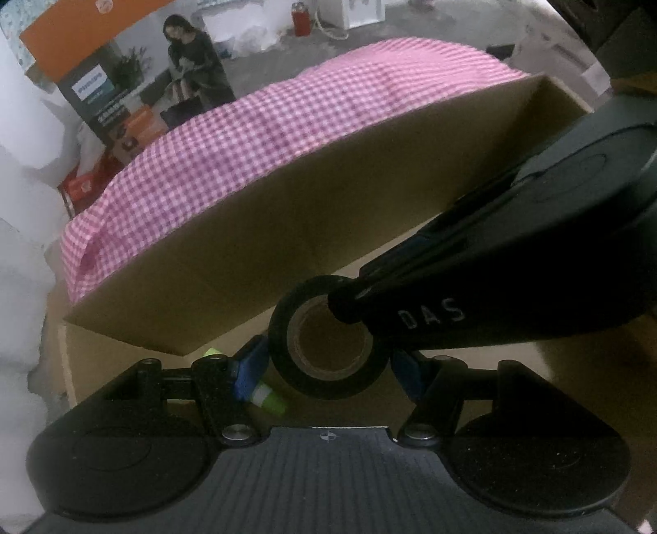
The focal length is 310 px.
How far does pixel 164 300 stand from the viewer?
0.144 metres

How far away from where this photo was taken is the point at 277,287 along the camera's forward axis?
0.636ft

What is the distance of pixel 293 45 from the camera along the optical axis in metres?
1.148

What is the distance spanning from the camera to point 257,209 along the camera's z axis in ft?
0.426

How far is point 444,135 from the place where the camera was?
14.6 cm

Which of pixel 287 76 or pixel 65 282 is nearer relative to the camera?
pixel 65 282

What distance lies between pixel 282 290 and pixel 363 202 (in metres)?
0.078

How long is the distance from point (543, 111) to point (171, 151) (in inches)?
12.02

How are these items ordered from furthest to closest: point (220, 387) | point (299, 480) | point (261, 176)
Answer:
point (261, 176), point (220, 387), point (299, 480)

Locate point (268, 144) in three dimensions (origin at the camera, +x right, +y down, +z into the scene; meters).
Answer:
(-0.056, -0.119, 0.263)

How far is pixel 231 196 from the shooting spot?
11.6 centimetres

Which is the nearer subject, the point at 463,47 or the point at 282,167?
the point at 282,167

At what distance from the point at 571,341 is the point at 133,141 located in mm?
1075

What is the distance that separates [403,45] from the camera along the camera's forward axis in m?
0.320

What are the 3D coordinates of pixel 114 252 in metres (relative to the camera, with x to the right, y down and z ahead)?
(-0.205, -0.022, 0.245)

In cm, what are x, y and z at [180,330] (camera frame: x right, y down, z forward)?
(-9.3, 3.4, 17.5)

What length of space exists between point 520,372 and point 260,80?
131.7cm

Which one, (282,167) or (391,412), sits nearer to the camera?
(282,167)

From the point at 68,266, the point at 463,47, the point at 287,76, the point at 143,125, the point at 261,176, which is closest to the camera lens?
the point at 261,176

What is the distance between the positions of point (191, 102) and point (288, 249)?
2.973 feet

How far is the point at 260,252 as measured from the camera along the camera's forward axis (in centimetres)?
15.6

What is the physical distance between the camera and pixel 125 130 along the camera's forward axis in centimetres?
70.9

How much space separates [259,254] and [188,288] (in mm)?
41
